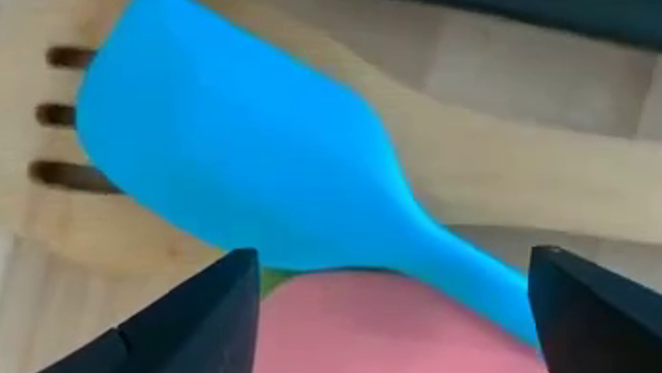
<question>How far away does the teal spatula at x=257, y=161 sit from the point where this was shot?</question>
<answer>around 109 millimetres</answer>
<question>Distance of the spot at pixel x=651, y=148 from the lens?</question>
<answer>around 114 millimetres</answer>
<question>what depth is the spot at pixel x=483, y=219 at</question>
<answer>around 114 millimetres</answer>
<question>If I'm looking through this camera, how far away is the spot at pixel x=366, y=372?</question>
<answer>around 111 millimetres</answer>
